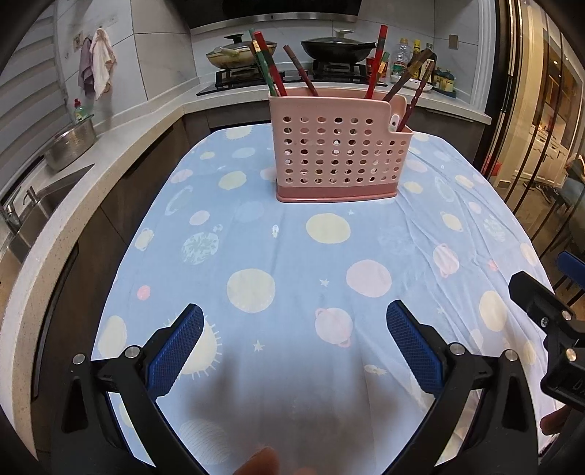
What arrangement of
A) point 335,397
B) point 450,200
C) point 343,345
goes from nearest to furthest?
1. point 335,397
2. point 343,345
3. point 450,200

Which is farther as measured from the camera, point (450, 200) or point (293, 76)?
point (293, 76)

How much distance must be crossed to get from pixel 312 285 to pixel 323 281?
0.041ft

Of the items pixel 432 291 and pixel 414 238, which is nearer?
pixel 432 291

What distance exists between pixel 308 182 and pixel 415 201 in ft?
0.548

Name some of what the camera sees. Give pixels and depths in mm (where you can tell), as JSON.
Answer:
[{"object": "steel sink", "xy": [33, 216]}, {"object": "pale stone worktop", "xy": [121, 154], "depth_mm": 374}, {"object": "pink perforated caddy", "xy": [338, 156], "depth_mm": 258}]

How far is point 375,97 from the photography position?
0.822ft

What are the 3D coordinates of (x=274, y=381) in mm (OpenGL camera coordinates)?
(-15, -120, -159)

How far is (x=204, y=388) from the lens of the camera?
0.496 feet

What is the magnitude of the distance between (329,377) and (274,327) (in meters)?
0.068

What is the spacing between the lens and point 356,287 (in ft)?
0.709

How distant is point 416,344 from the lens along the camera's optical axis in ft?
0.252

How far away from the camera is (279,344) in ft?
0.596

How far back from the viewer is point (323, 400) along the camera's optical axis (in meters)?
0.146

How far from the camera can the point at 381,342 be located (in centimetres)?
17.6

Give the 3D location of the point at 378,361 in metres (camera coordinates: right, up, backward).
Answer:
(0.075, -0.109, -0.165)

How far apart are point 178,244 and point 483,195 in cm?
53.4

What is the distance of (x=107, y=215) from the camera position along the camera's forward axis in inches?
13.84
